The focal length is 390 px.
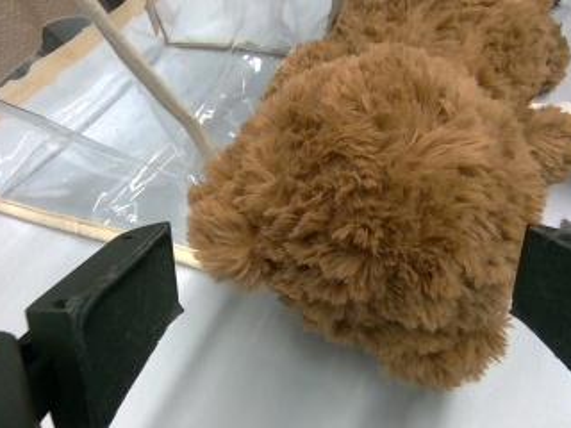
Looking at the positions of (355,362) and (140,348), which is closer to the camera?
(140,348)

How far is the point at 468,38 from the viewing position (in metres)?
0.162

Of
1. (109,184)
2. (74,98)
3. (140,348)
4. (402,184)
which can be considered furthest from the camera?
(74,98)

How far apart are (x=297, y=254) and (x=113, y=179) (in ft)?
0.763

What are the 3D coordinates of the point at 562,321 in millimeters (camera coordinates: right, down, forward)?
(55, 21, 72)

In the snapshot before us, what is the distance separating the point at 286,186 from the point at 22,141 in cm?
32.4

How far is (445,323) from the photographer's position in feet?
0.396

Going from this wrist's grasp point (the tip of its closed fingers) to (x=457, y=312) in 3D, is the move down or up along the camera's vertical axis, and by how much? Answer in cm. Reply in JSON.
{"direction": "down", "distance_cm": 2.6}

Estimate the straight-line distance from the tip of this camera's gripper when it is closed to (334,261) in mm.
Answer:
10

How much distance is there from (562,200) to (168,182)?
0.275 meters

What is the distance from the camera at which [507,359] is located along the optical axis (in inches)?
7.45

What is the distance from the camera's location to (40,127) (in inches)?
14.10

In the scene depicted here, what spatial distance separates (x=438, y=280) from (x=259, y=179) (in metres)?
0.067

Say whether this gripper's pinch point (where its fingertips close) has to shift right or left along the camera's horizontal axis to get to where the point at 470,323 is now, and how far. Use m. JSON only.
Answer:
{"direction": "right", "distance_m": 0.044}

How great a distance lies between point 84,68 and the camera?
0.408 meters

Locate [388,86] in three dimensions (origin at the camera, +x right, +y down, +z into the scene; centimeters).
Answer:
(3.3, -4.1, 12.2)

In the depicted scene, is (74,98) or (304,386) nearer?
(304,386)

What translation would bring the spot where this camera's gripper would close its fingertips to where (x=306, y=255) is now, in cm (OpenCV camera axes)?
(-1.1, 0.7, 0.8)

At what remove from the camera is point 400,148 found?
113 mm

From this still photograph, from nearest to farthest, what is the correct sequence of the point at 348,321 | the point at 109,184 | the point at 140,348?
1. the point at 140,348
2. the point at 348,321
3. the point at 109,184

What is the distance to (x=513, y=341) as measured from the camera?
0.638 feet

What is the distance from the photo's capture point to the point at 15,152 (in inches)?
13.44

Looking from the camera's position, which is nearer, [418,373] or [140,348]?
[140,348]

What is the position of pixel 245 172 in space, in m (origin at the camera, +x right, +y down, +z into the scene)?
(-0.014, -0.015, 0.139)

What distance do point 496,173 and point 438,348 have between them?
62 mm

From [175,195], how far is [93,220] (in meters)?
0.060

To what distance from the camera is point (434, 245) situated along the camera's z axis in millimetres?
109
